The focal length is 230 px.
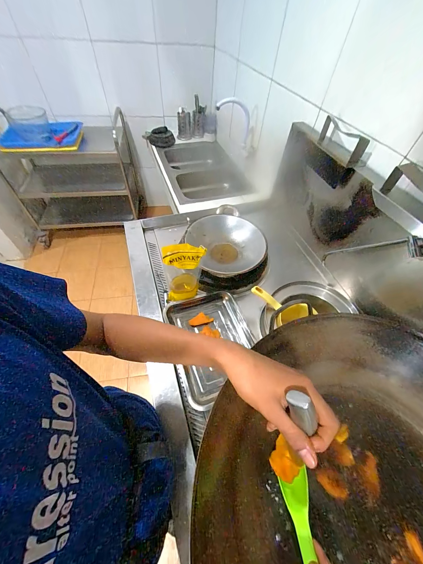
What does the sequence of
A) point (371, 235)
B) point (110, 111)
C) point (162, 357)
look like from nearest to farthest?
1. point (162, 357)
2. point (371, 235)
3. point (110, 111)

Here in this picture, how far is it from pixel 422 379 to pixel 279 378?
0.507 meters

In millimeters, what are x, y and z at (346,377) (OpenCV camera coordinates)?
(339, 239, 571)

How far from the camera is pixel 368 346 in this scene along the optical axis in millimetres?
556

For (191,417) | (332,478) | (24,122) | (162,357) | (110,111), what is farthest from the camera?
(110,111)

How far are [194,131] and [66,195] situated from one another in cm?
104.0

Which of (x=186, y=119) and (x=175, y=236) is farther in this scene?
(x=186, y=119)

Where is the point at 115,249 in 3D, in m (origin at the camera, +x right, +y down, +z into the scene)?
(-0.755, -0.256, 1.780)

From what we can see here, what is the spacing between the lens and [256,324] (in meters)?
0.906

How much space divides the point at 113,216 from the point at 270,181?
1228 mm

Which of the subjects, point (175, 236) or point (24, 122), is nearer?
point (175, 236)

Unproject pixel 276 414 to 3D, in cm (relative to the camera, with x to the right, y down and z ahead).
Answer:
(7.2, 14.7, 25.4)

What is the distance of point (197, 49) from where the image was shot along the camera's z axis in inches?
51.11

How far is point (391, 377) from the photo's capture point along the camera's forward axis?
0.551m

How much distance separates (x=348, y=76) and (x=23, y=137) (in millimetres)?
1622

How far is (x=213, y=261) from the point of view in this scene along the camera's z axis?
34.93 inches

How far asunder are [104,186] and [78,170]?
20.1 cm

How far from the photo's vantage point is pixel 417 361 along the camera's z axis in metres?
0.533

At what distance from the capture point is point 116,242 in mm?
1776

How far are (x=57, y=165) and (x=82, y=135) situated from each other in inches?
13.47

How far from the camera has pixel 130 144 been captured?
169.3 cm

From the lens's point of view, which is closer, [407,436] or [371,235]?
[407,436]

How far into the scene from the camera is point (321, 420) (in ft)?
0.804
